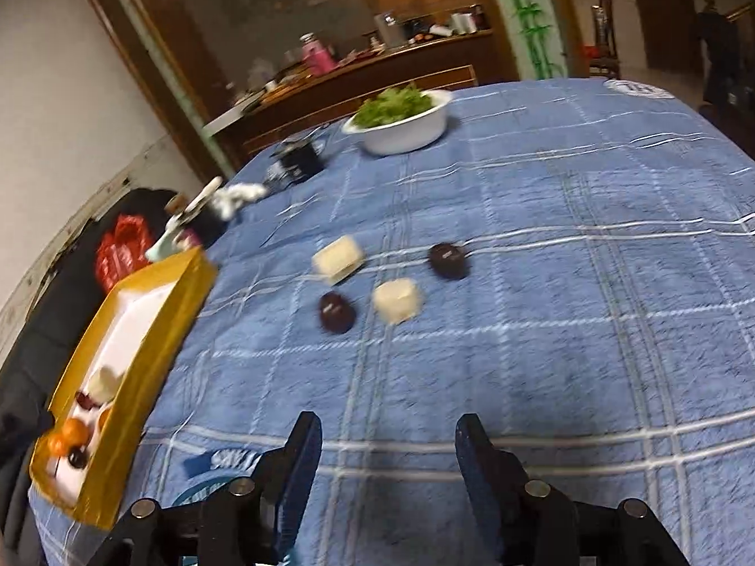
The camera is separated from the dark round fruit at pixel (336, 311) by 21.9 cm.
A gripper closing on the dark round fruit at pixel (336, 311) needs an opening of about 2.8 cm.
